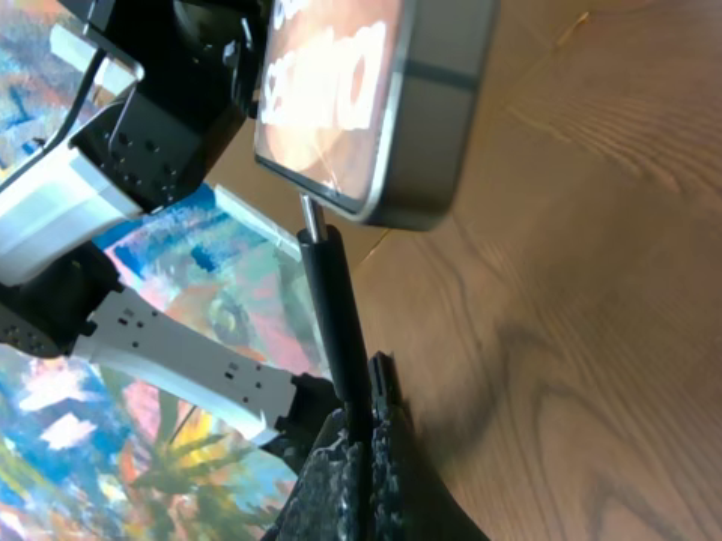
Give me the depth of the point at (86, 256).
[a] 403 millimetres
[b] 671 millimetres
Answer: [a]
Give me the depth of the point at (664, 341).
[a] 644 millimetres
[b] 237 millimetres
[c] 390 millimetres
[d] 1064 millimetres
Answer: [c]
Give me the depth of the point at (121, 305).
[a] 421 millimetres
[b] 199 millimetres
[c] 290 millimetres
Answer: [a]
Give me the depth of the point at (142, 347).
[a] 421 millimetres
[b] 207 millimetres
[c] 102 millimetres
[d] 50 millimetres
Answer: [a]
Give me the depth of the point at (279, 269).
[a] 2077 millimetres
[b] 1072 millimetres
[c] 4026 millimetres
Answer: [b]
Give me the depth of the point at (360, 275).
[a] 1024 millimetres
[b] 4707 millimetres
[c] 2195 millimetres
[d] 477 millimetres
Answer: [a]
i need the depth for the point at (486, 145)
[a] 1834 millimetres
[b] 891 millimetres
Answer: [b]
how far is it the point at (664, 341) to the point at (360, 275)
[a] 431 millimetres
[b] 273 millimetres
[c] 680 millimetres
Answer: [c]
